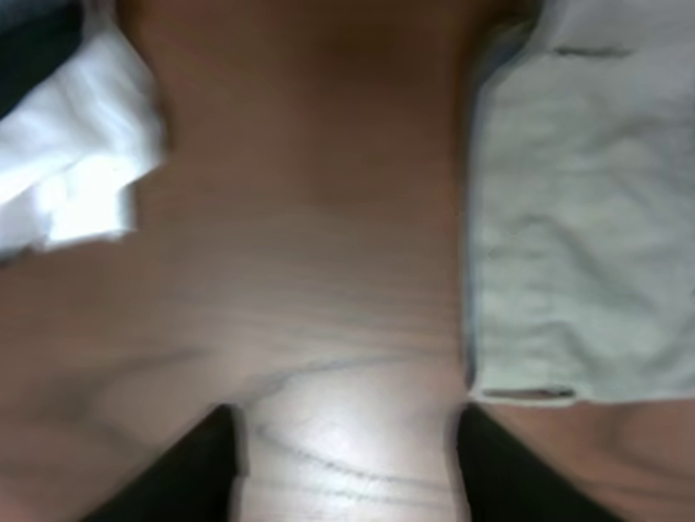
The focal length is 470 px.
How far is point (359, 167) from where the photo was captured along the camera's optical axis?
240 mm

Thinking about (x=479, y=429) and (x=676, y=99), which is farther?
(x=676, y=99)

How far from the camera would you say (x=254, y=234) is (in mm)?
242

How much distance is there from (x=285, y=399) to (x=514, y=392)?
0.127 m

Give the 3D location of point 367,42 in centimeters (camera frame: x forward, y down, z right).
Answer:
(23.2, -10.8, 1.0)

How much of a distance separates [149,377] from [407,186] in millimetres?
169

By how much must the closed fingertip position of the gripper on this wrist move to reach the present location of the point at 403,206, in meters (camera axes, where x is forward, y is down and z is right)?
(0.149, -0.062, 0.030)

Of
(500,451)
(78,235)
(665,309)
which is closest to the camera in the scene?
(500,451)

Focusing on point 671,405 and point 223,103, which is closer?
point 223,103

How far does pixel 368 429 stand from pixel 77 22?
9.14 inches

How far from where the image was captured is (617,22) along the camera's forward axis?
23.7 centimetres

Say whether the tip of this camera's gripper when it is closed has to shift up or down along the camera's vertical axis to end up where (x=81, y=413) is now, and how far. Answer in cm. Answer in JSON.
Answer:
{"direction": "down", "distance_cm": 4.8}

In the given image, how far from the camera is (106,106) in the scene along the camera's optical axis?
0.200 metres

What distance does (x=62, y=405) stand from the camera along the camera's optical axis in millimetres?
249

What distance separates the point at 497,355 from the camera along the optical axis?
25.9 centimetres

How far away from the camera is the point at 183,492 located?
0.204ft

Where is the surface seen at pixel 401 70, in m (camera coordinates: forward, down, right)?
(0.235, -0.095, 0.027)

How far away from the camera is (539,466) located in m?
0.067

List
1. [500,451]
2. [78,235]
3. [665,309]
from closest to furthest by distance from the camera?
[500,451]
[78,235]
[665,309]

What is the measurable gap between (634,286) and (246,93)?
231mm

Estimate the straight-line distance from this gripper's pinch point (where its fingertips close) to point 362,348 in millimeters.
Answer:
160

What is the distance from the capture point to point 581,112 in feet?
0.796

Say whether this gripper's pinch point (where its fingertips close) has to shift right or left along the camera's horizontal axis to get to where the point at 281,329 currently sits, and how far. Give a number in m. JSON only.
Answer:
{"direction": "left", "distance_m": 0.034}

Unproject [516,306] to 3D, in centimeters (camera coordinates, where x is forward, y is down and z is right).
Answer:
(25.5, 2.5, 9.2)

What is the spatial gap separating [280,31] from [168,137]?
75 millimetres

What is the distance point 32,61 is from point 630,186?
11.06 inches

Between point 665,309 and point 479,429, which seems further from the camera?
point 665,309
